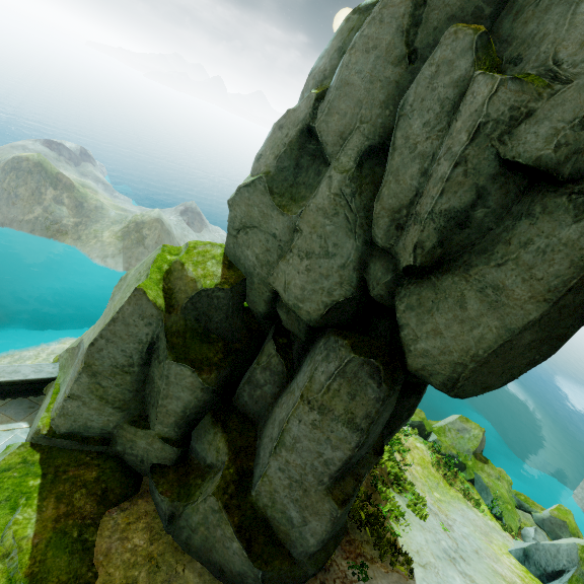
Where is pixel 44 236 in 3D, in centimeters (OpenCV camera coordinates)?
(-2847, -632, 3730)

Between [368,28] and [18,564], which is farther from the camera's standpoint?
[18,564]

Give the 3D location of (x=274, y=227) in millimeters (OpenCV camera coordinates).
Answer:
(-433, -1558, 7910)

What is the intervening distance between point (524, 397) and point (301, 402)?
84463mm

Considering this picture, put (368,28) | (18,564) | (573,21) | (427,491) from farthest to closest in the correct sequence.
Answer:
1. (427,491)
2. (18,564)
3. (368,28)
4. (573,21)

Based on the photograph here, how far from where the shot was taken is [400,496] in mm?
13599

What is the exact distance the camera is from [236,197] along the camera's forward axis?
27.4 feet

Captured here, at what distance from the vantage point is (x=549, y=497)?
1391 inches

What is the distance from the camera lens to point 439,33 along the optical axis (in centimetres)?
547

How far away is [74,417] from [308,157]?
370 inches

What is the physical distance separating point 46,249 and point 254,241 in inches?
1546

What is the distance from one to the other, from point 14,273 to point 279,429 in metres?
38.9

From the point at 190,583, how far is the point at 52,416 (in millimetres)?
5826

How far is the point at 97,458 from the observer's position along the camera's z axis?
9.21 meters

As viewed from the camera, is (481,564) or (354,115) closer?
(354,115)

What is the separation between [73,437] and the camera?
30.5ft

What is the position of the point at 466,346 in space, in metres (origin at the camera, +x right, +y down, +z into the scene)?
(2.94, 0.91, 5.44)

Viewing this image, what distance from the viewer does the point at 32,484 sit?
26.6 ft

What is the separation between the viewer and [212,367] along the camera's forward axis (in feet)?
29.5

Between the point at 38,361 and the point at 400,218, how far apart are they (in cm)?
2727

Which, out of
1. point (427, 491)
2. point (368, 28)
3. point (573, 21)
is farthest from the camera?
point (427, 491)

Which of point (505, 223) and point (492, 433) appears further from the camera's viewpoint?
point (492, 433)

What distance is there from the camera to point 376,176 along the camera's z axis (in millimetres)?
6425
